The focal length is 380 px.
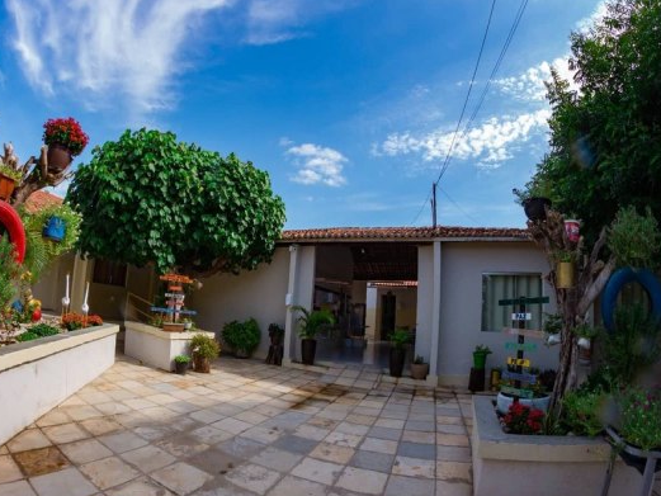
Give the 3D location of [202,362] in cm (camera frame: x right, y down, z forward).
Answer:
(-263, 233, 759)

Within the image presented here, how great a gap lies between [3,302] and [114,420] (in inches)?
69.9

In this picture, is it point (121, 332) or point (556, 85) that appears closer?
point (556, 85)

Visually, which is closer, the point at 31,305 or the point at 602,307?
the point at 602,307

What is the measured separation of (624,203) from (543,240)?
185cm

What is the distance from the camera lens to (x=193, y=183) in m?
8.40

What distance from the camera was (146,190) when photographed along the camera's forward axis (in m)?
7.89

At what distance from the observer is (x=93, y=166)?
8.01 m

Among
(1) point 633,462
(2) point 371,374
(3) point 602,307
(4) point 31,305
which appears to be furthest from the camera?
(2) point 371,374

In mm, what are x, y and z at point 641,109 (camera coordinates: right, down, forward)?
(3912, -1738, 5218)

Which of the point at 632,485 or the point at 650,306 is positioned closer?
the point at 632,485

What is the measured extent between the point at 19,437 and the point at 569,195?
754 cm

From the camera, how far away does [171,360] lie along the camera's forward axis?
24.1 ft

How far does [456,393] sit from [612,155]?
486cm

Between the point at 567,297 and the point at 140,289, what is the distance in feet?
40.9

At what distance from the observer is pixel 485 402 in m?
4.46

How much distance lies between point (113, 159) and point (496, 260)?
28.2ft

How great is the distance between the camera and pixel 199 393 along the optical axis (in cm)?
594

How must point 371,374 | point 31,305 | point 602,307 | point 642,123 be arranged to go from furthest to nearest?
point 371,374 → point 31,305 → point 642,123 → point 602,307

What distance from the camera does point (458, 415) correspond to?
5985mm

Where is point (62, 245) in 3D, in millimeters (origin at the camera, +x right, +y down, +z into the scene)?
(-3779, -32, 5182)

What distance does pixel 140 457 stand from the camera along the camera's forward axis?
340cm

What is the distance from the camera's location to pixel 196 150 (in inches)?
354
